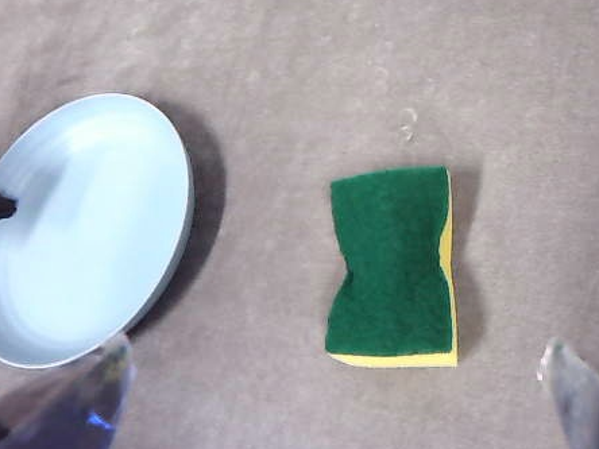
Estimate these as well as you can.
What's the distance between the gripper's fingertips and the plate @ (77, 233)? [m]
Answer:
0.361 metres
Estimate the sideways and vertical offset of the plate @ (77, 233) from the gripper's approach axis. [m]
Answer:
left by 0.190 metres and down by 0.084 metres
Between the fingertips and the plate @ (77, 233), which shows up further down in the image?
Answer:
the fingertips
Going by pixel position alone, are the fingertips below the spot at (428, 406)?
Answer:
no
